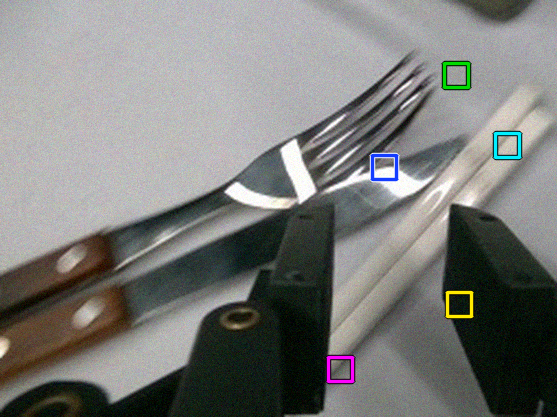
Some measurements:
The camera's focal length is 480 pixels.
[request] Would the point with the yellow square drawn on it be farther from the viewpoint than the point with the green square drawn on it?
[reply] Nope.
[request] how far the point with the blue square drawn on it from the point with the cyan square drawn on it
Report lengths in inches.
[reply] 1.5 inches.
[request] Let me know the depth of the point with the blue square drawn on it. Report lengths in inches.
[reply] 5.5 inches.
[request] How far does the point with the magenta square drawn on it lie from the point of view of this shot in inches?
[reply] 4.8 inches.
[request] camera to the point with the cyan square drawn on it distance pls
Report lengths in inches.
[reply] 5.3 inches.
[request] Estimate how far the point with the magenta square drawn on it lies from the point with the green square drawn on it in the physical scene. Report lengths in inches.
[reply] 3.9 inches.
